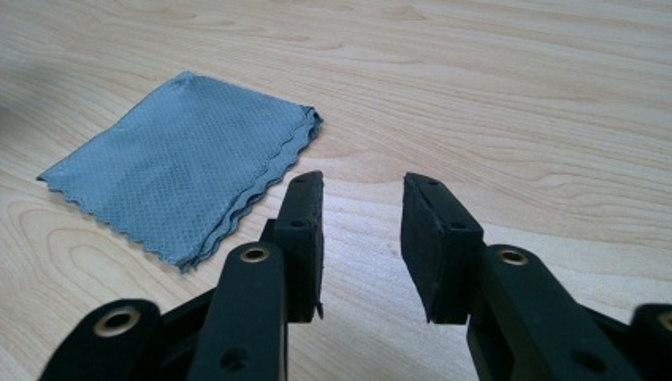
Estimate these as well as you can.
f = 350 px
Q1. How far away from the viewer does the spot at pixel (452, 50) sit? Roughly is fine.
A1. 0.26 m.

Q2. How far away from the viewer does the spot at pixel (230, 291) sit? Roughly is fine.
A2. 0.06 m.

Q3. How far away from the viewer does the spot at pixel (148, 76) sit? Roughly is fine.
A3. 0.28 m.

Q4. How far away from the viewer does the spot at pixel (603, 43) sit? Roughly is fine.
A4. 0.24 m.

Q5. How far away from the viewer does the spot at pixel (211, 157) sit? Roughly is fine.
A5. 0.21 m.

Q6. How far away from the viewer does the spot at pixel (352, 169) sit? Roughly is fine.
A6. 0.20 m.

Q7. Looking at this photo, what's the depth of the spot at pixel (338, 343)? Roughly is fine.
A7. 0.14 m.

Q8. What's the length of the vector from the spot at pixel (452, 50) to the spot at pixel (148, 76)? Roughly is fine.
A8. 0.24 m.

